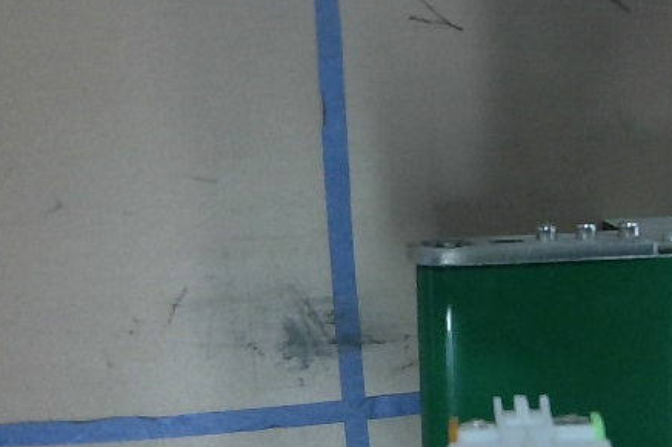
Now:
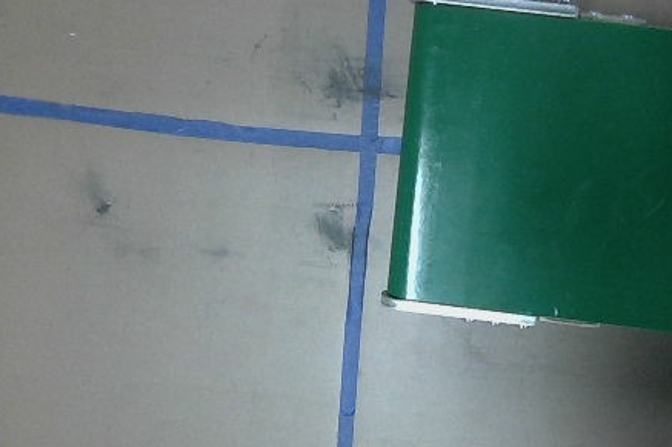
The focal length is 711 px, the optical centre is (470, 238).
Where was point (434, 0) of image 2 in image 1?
[444, 261]
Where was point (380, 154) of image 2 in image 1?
[372, 420]
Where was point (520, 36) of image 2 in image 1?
[579, 292]
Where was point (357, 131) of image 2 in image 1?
[336, 395]
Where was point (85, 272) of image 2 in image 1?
out of view
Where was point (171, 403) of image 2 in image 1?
out of view
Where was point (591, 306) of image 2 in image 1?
out of view
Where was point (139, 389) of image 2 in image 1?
out of view
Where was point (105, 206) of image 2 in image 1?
out of view
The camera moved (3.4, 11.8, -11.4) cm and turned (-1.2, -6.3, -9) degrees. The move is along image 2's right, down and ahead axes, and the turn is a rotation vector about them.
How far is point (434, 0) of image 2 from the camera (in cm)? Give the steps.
Same point in image 1: (444, 261)
Lens distortion: small
With the camera's turn undone = (444, 261) rotated by (1.2, 6.3, 9) degrees = (520, 248)
Shift in y = 248 − 0 = 248 px
Pixels from centre = 248 − 238 = 10 px
Depth = (focal length × move down − pixels from centre × move ahead) ÷ shift = (711 × 11.8 − 10 × (-11.4)) ÷ 248 = (8389.8 − (-114)) ÷ 248 = 8503.8 ÷ 248 = 34.3 cm
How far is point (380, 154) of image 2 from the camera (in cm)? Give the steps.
Same point in image 1: (372, 420)
Lens distortion: small
With the camera's turn undone = (372, 420) rotated by (1.2, 6.3, 9) degrees = (425, 391)
Shift in y = 391 − 154 = 237 px
Pixels from centre = 391 − 238 = 153 px
Depth = (focal length × move down − pixels from centre × move ahead) ÷ shift = (711 × 11.8 − 153 × (-11.4)) ÷ 237 = (8389.8 − (-1744.2)) ÷ 237 = 10134 ÷ 237 = 42.8 cm
